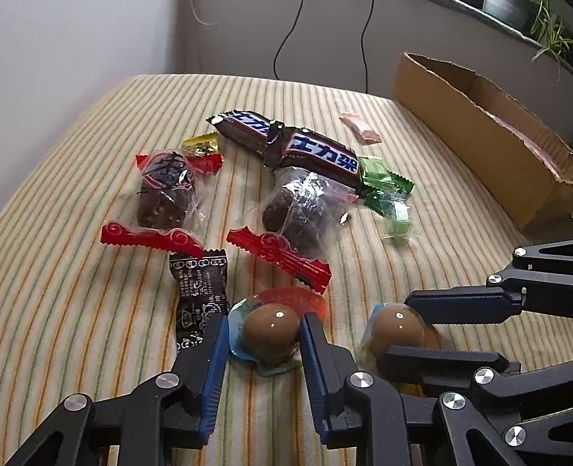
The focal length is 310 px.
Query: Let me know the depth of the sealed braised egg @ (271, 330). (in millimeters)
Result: Measured from the camera, the sealed braised egg @ (271, 330) is 115mm away.
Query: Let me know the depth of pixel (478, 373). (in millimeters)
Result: Measured from the camera, pixel (478, 373) is 83mm away.
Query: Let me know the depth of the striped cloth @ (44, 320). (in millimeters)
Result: Measured from the camera, the striped cloth @ (44, 320) is 112mm away.
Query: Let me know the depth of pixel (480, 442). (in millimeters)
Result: Measured from the camera, pixel (480, 442) is 51mm away.
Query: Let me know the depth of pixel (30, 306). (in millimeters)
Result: Measured from the camera, pixel (30, 306) is 115mm away.
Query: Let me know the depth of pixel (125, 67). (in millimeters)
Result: Measured from the camera, pixel (125, 67) is 344mm away.
